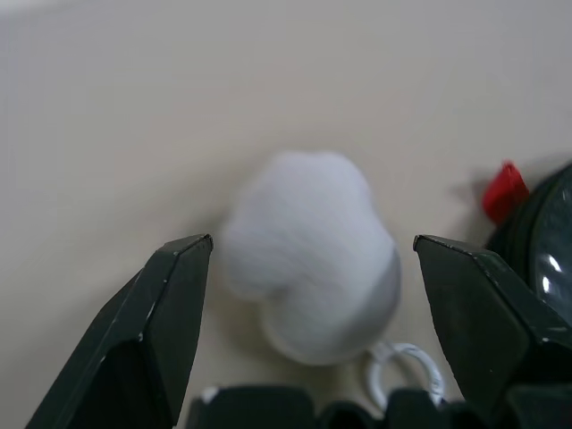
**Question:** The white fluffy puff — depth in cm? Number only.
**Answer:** 9

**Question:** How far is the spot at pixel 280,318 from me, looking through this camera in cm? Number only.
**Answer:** 9

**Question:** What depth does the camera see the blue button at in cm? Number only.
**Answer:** Not visible.

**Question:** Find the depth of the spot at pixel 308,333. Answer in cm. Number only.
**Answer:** 9

